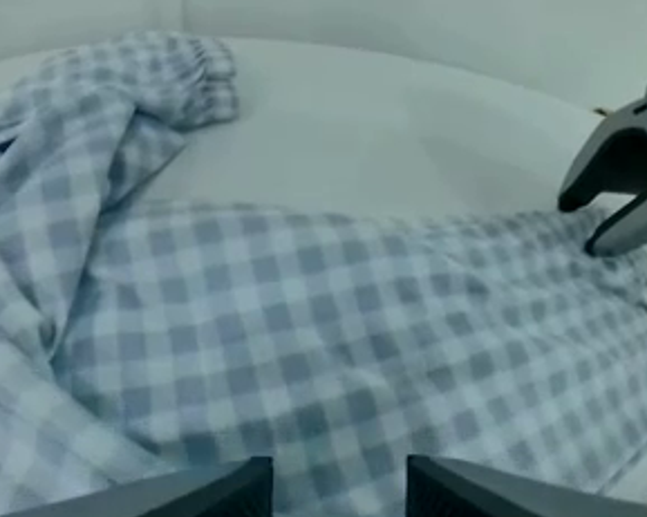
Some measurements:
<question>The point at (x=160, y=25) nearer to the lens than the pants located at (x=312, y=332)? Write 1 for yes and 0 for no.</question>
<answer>0</answer>
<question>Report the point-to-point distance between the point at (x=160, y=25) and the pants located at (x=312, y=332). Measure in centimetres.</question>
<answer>roughly 45.9 cm</answer>
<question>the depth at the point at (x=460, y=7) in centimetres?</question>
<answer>roughly 46.2 cm</answer>
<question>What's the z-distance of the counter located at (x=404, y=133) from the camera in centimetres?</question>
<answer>roughly 28.6 cm</answer>
